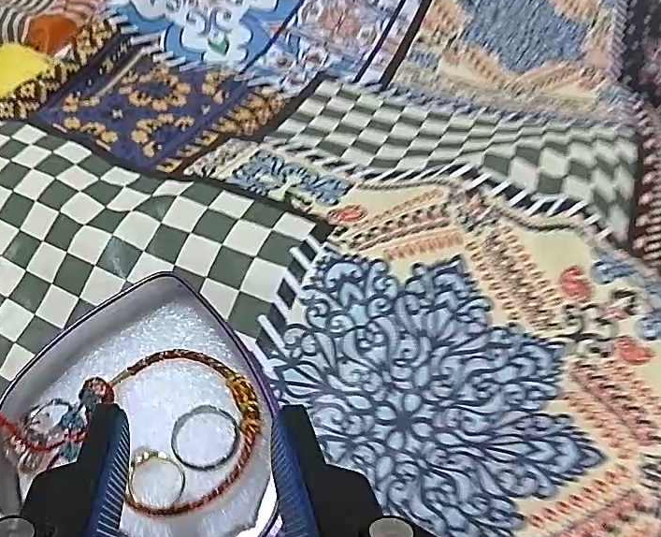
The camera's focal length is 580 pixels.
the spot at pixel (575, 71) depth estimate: 40 cm
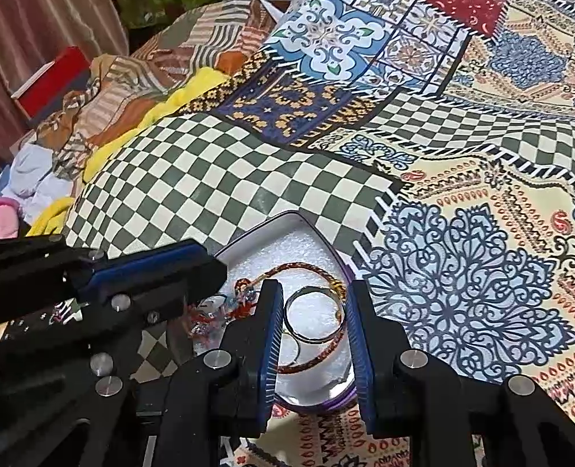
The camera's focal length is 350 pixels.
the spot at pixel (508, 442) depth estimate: 5 cm
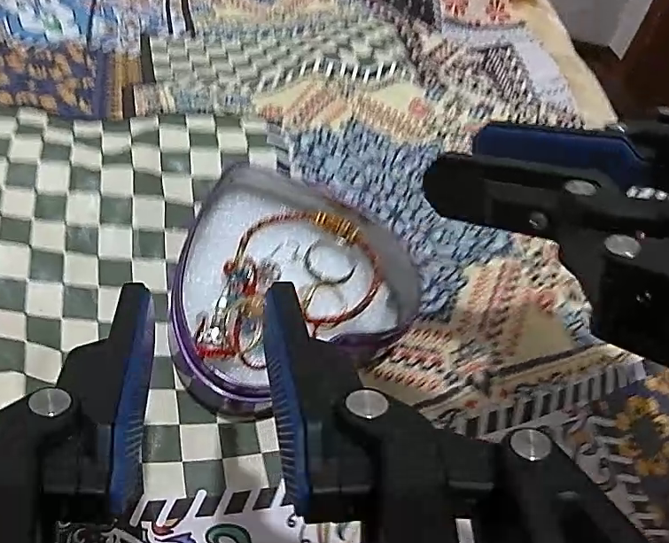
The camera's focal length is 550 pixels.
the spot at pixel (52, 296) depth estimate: 20 cm
